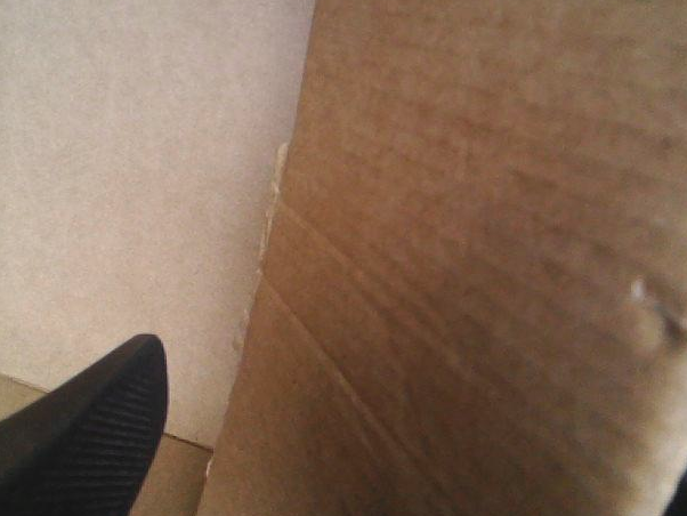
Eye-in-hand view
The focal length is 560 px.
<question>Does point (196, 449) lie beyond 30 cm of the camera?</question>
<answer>Nope.</answer>
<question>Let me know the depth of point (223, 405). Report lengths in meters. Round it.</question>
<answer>About 0.19 m.</answer>
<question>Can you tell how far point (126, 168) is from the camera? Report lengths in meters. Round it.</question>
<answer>About 0.17 m.</answer>
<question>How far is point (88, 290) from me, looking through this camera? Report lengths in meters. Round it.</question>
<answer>About 0.19 m.</answer>
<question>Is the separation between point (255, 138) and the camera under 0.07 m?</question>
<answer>Nope.</answer>
